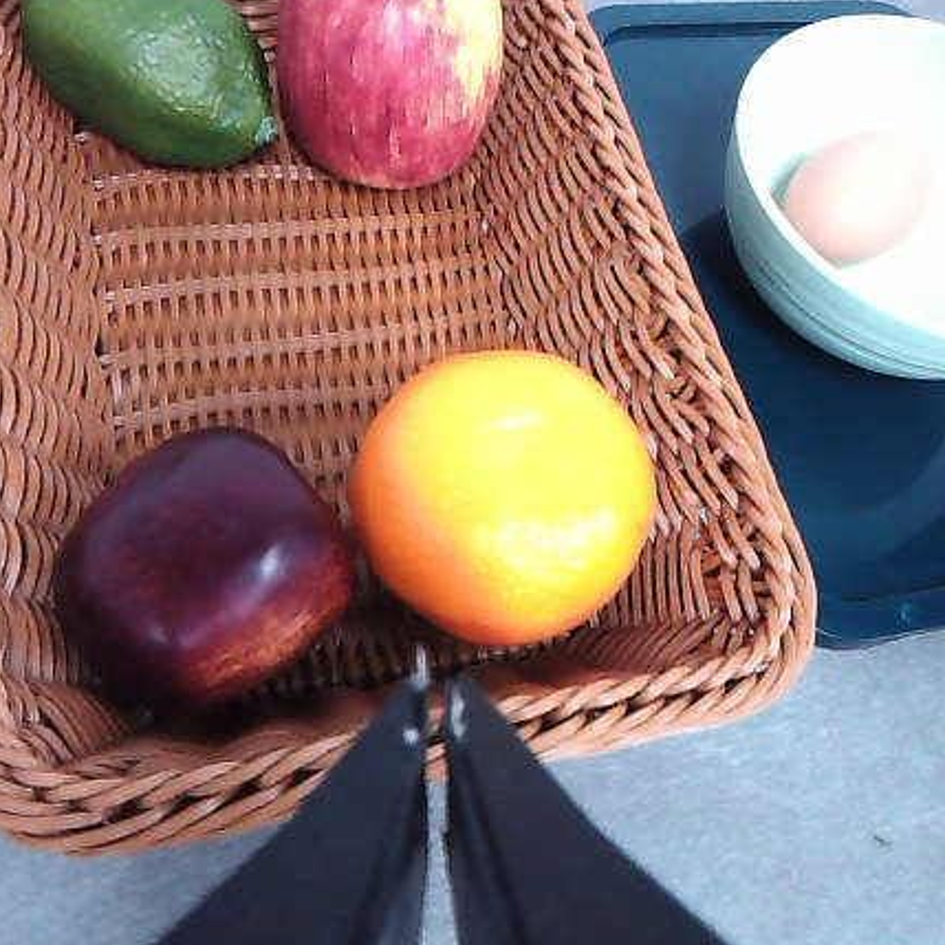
1. If the basket at pixel (122, 302) were pushed directly away from the centre of the photo, which way would it move in the image, left or right?
left
2. Turning the picture 90 degrees anticlockwise into portrait, which half would hold the green fruit at pixel (137, 45), the bottom or top?
bottom
3. Measuring how far the green fruit at pixel (137, 45) is from the red-and-yellow apple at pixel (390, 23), with the tape's end hooked on the green fruit at pixel (137, 45), which way does the tape run across the photo: right or left?
right
4. With only the camera's flash lighting them and equally reflective surfaces, which should I tell someone will look brighter, the egg at pixel (855, 199) or the orange at pixel (503, 470)?
the orange
5. Which way would a fan aimed from the egg at pixel (855, 199) at the red-and-yellow apple push the air, left or right as seen by the camera?
left
6. Does moving the orange at pixel (503, 470) a short way to the right in the image take it farther from the egg at pixel (855, 199)?
no
